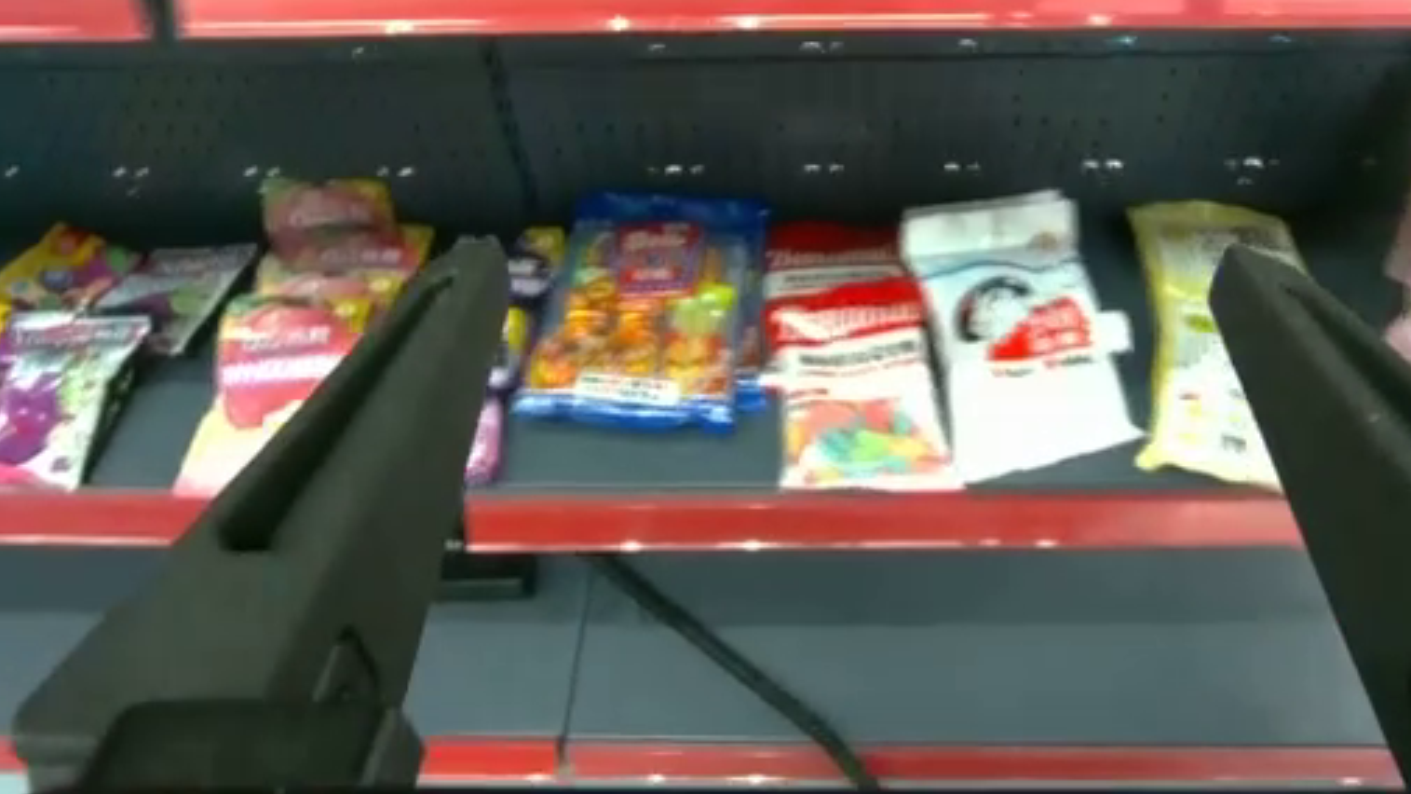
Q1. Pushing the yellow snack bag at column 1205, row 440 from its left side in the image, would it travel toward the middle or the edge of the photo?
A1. The edge.

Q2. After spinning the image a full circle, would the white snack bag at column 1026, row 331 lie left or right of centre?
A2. Right.

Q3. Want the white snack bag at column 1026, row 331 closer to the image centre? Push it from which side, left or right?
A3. Right.

